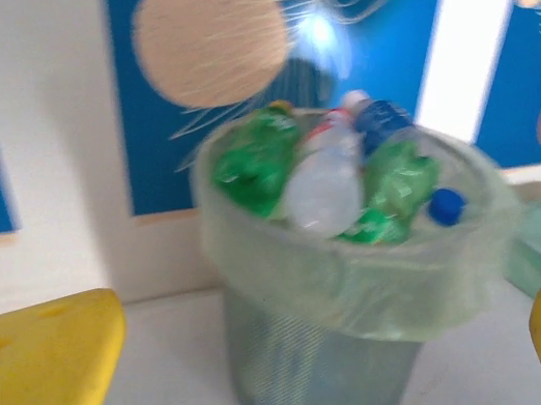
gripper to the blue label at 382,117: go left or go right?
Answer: right
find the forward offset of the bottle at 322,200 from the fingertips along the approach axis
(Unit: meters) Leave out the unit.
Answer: 0.176
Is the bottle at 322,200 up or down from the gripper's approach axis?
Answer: down
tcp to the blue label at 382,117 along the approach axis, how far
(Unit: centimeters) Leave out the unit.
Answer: 32.8
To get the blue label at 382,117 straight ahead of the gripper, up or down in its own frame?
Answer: down
